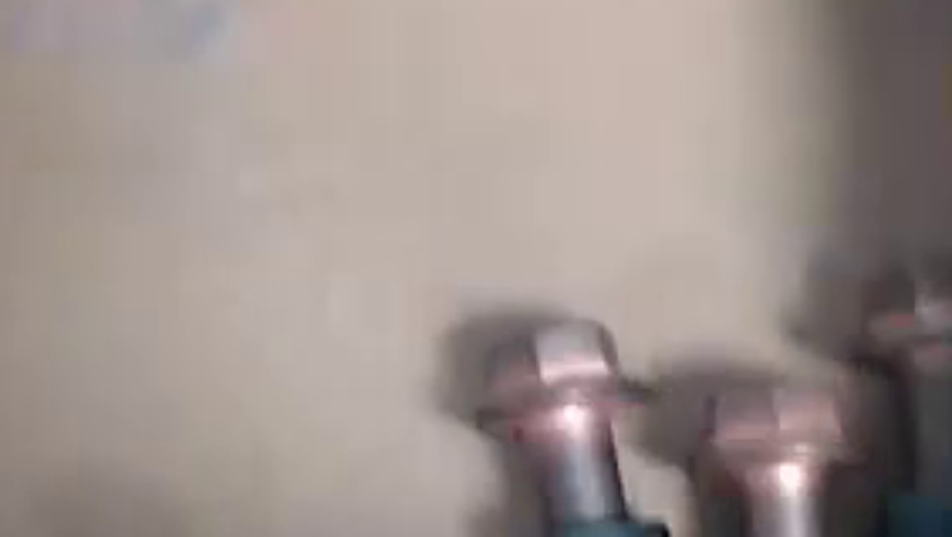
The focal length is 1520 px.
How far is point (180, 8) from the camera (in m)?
0.202
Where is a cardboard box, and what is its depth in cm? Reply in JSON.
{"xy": [86, 82], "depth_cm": 20.2}
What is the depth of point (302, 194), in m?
0.195
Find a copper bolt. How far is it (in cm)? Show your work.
Pixel: (926, 312)
Edge pixels: (908, 443), (945, 258)
Apparent size = √((945 - 908)² + (443 - 258)²) = 189 px
Physical size ≈ 2.1 cm
Distance = focal length · physical size / apparent size = 1520 · 2.1 / 189 = 16.9 cm
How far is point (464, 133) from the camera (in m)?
0.193
